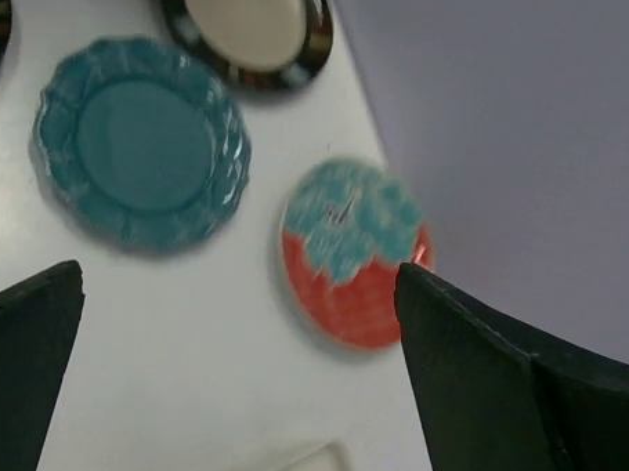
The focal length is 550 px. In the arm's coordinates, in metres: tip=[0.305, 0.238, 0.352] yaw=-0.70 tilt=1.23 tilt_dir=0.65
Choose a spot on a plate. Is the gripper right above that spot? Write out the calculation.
Plate: pixel (141, 137)
Where the gripper would land: (27, 336)
Gap right in the picture: about 0.079 m
Gap up in the picture: about 0.186 m
Picture right, in the arm's axes = (cos(yaw), sin(yaw)) = (cos(-0.70), sin(-0.70)) = (0.765, -0.644)
Picture up, in the arm's axes = (-sin(yaw), cos(yaw)) = (0.644, 0.765)
Move = gap right * picture right + gap up * picture up = 0.079 * (0.765, -0.644) + 0.186 * (0.644, 0.765) = (0.180, 0.091) m
Goal = tip + move = (0.305, 0.238) + (0.180, 0.091) = (0.485, 0.329) m
Length of the move = sqrt(0.180^2 + 0.091^2) = 0.202 m
Lined up (within 0.02 m)? 0.202 >= 0.02, so no
